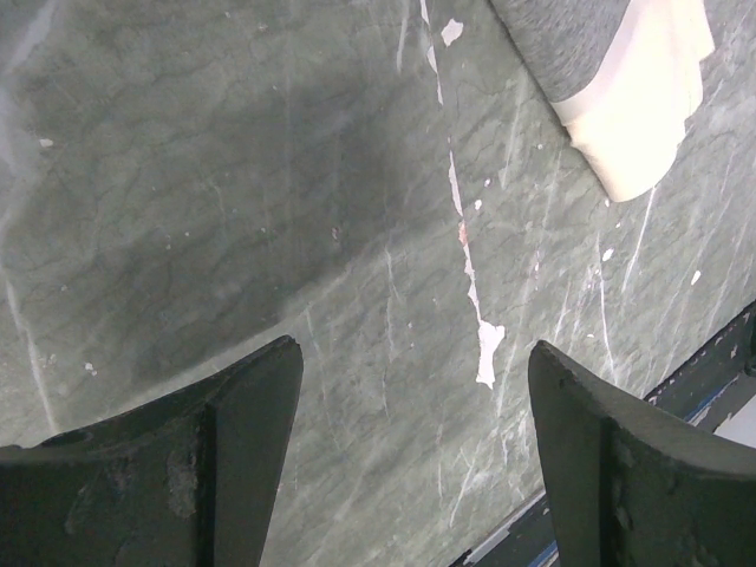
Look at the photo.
(1) Figure out whether the grey cloth at 561,30 lies left or right of the hand.
A: right
B: left
Solution: A
(2) So how far away from us is the grey cloth at 561,30 in this picture?
A: 0.094 meters
B: 0.171 meters
C: 0.311 meters
Solution: B
